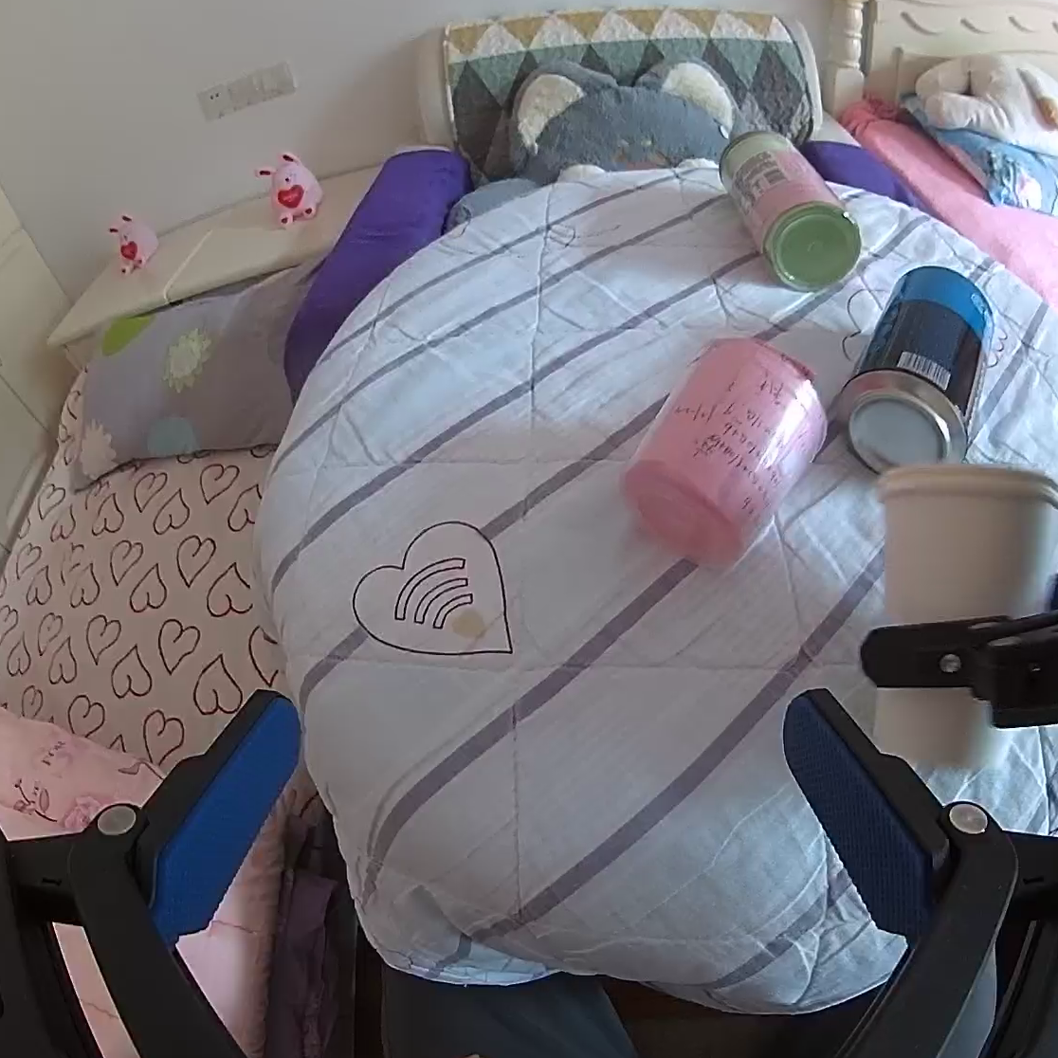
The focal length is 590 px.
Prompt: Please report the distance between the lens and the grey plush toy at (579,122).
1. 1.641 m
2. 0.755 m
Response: 2

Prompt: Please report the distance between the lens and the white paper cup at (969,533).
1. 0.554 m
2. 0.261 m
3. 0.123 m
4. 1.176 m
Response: 3

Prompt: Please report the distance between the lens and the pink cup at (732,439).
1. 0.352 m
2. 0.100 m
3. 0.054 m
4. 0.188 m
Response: 4

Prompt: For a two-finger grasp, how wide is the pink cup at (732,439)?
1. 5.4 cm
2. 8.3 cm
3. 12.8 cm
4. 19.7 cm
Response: 1

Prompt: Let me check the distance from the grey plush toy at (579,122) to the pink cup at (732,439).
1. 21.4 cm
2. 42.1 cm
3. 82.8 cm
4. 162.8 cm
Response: 3

